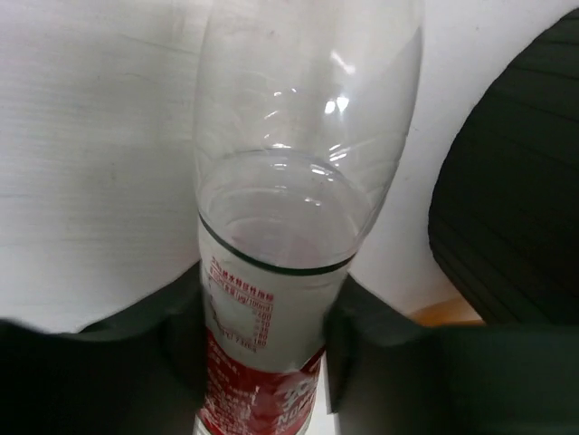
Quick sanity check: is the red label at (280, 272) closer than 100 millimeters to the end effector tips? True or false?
true

